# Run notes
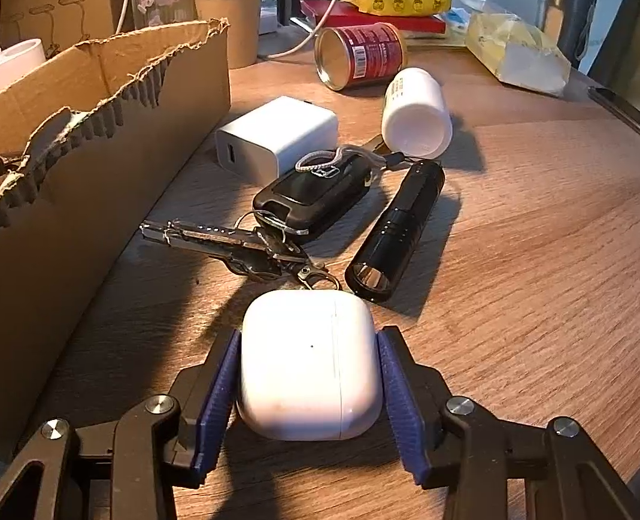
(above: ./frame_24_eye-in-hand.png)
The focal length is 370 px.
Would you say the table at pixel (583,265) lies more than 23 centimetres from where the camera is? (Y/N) N
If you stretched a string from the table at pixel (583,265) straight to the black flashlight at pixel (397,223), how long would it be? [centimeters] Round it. 12 centimetres
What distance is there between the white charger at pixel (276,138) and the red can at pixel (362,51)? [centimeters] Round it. 14 centimetres
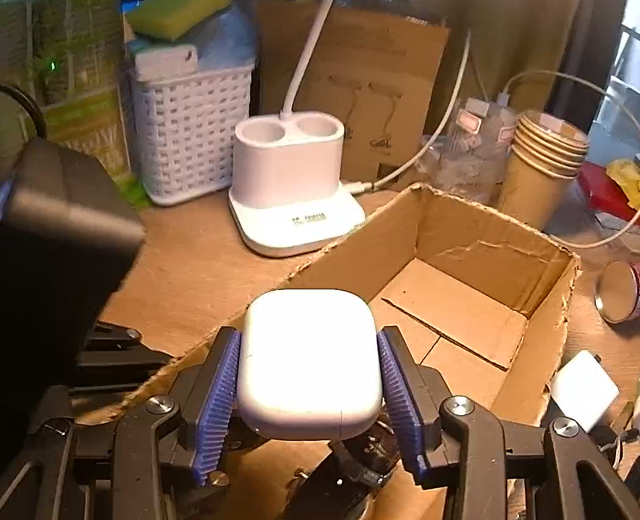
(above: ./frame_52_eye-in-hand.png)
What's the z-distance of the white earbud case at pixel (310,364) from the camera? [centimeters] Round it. 10 centimetres
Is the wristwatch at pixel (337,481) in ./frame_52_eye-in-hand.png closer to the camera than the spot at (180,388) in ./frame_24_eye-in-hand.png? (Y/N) N
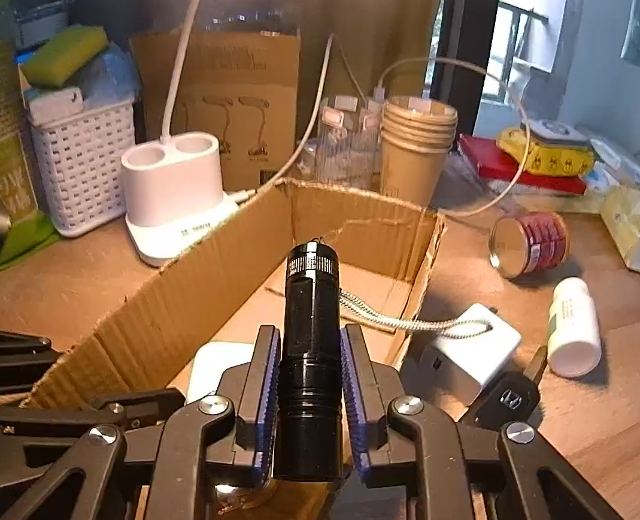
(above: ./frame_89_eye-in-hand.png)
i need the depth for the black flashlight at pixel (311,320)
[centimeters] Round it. 12 centimetres
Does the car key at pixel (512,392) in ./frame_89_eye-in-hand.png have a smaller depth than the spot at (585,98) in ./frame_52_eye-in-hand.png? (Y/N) Y
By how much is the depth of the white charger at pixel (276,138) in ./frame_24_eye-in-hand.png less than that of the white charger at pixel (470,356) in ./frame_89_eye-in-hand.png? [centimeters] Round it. 3 centimetres
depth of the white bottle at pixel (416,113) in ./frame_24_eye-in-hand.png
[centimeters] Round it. 19 centimetres
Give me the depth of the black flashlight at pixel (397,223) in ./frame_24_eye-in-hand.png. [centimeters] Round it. 16 centimetres
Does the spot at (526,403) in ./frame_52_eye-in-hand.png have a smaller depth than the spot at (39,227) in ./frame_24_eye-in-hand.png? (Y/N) N
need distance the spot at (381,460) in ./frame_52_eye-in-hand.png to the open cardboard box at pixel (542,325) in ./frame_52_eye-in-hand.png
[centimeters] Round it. 15 centimetres
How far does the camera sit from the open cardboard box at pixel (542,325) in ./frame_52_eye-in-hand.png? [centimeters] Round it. 20 centimetres
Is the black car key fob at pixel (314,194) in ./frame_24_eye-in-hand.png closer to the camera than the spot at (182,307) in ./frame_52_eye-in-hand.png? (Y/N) Y
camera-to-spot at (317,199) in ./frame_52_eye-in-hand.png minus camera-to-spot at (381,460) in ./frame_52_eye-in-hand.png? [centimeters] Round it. 20 centimetres
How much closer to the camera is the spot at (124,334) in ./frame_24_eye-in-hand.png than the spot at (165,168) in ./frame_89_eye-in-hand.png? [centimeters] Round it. 15 centimetres
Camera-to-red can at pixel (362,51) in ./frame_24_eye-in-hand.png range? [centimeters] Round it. 25 centimetres
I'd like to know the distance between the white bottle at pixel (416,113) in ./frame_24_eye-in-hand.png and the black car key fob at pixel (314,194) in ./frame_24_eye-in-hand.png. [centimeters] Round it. 8 centimetres
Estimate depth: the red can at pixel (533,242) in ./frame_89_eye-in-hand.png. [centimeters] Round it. 28 centimetres
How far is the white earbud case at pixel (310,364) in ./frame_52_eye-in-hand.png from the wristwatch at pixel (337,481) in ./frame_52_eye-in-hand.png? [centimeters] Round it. 5 centimetres
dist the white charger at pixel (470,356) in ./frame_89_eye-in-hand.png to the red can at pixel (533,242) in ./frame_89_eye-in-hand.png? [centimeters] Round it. 13 centimetres
